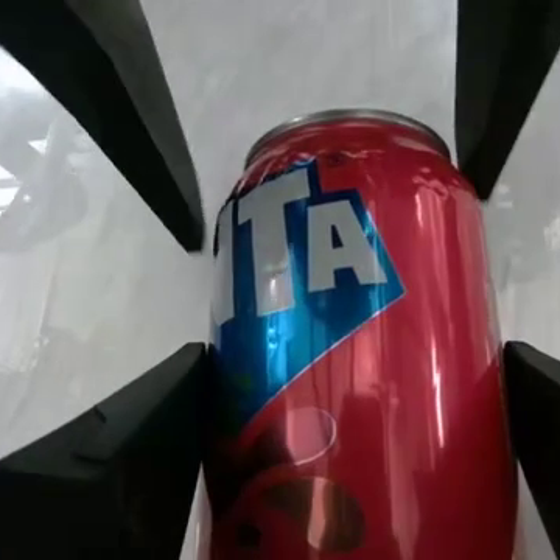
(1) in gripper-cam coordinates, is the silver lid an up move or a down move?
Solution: up
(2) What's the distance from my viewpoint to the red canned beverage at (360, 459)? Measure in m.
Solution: 0.076
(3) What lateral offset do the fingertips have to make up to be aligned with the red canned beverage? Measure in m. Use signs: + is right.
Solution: -0.003
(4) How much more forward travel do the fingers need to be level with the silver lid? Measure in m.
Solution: 0.012
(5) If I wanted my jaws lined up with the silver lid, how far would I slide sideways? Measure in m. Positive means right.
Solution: -0.009
